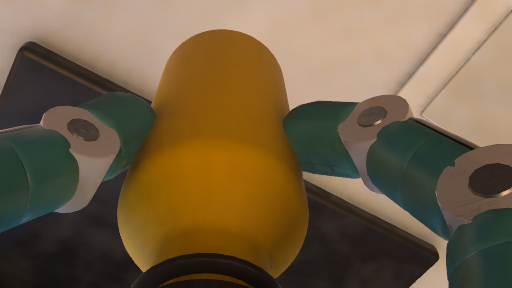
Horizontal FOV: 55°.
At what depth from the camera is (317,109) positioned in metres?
0.117

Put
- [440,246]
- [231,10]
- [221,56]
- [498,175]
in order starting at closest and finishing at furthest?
[498,175] → [221,56] → [231,10] → [440,246]

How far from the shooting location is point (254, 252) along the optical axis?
92 millimetres

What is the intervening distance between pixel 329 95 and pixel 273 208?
374mm

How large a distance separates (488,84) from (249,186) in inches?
16.33

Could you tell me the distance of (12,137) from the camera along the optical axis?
0.285ft

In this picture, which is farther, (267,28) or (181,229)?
(267,28)

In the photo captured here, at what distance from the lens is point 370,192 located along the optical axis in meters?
0.525

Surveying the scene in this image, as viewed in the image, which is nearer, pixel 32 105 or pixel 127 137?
pixel 127 137

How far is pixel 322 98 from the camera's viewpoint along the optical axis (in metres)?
0.465

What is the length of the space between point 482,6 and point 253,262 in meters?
0.403

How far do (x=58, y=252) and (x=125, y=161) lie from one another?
1.522ft

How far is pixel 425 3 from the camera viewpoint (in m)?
0.420

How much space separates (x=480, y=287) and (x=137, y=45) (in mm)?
406

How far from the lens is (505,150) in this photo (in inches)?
3.14

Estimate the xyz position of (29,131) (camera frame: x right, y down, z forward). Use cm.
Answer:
(-4.2, -0.2, 9.1)

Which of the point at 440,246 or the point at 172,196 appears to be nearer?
the point at 172,196

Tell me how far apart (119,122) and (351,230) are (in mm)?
442

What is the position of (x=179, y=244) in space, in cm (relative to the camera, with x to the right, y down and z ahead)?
(-1.4, 1.9, 9.0)

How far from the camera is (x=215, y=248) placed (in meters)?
0.088

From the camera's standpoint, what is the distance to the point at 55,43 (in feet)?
1.406

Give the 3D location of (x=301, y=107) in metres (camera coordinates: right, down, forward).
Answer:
(0.011, -0.009, 0.122)

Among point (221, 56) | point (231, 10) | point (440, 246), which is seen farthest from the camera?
point (440, 246)
